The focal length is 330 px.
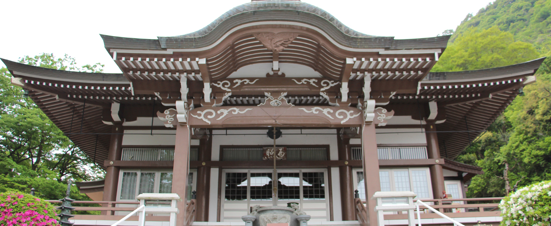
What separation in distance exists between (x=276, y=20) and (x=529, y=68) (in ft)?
19.4

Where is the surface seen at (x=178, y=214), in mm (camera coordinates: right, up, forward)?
(-1945, -2035, 6668)

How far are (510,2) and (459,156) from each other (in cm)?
4275

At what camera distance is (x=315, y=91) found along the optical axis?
7664 millimetres

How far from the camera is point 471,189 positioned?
21.6 m

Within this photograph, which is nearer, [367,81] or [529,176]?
[367,81]

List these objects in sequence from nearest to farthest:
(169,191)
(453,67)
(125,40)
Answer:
(125,40)
(169,191)
(453,67)

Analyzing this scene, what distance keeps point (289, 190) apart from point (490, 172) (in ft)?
53.9

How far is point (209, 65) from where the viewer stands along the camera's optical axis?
6.91 meters

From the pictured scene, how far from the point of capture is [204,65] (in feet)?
21.9

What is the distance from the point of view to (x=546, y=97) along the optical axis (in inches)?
648

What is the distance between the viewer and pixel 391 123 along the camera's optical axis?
9688 millimetres

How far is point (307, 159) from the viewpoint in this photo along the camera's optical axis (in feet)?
31.5

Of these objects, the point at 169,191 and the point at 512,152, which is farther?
the point at 512,152

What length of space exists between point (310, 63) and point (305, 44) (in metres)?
0.57

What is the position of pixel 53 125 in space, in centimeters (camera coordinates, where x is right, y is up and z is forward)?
(-1129, -65, 1689)

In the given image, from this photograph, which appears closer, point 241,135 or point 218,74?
point 218,74

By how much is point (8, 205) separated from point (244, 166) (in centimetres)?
547

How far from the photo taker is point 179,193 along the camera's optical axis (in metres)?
6.88

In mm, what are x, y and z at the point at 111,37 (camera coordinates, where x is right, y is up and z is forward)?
(-3124, 1430, 6348)

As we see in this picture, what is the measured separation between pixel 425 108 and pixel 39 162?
1894 centimetres

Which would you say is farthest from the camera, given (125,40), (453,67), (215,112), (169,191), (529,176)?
(453,67)

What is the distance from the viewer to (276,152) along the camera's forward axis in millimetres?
9492
